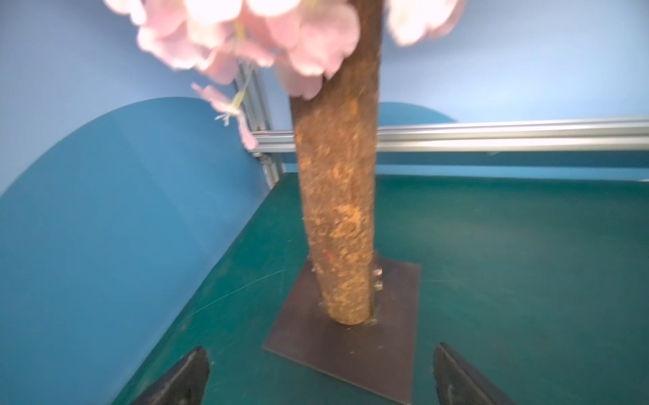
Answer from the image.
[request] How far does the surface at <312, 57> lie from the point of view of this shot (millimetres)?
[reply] Estimated at 76 millimetres.
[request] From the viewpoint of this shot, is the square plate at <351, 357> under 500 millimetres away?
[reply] yes
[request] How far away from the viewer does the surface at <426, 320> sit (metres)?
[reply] Depth: 0.219 metres.
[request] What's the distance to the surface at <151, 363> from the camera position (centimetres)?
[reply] Around 23.3 centimetres.
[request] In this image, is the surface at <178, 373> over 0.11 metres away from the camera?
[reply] no
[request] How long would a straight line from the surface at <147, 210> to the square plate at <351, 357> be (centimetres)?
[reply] I'd say 28.6 centimetres.
